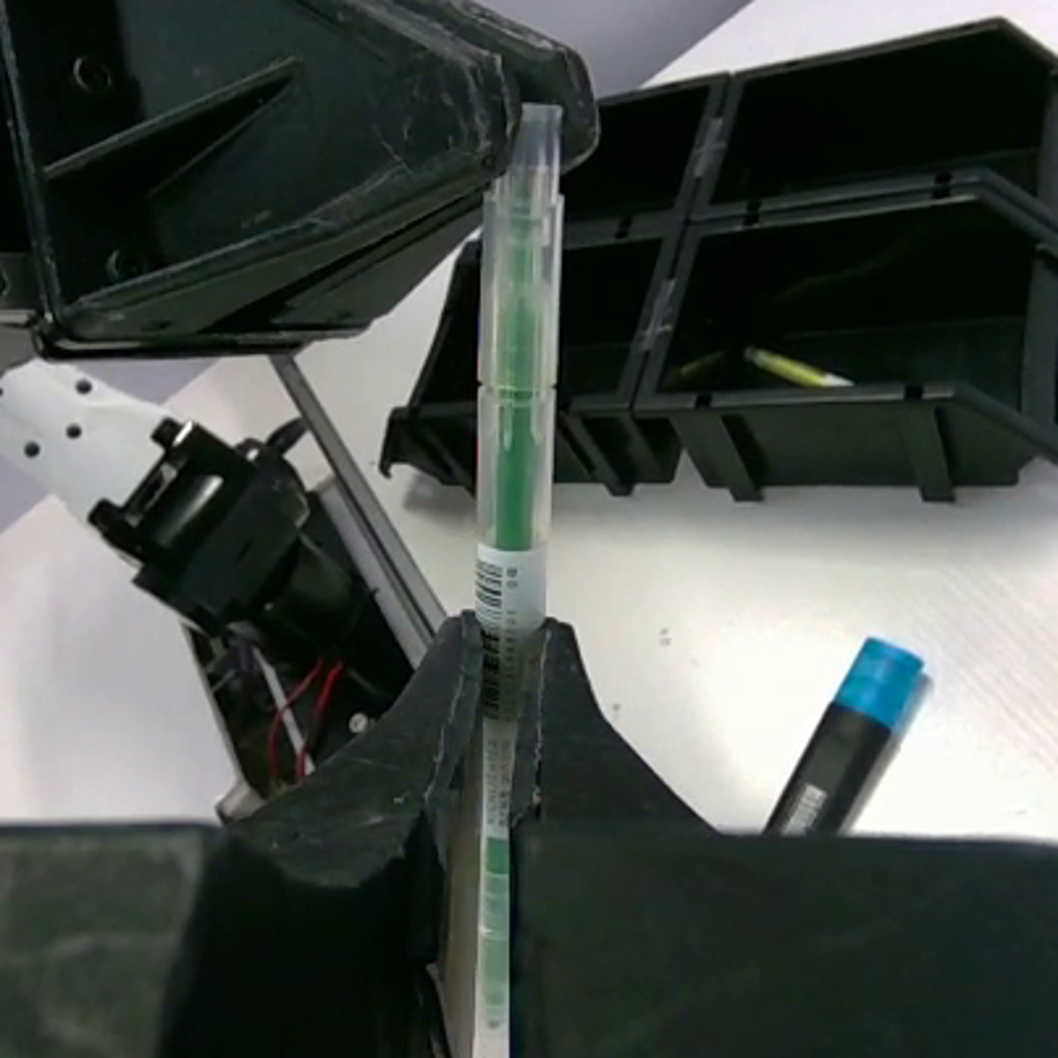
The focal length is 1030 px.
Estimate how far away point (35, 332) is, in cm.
16.1
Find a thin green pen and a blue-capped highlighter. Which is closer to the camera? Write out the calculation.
Thin green pen: at (523, 206), depth ≈ 12.0 cm
Blue-capped highlighter: at (838, 765), depth ≈ 40.1 cm
Comparison: 12.0 < 40.1
Closer: thin green pen
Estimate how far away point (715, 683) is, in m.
0.458
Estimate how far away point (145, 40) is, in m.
0.151
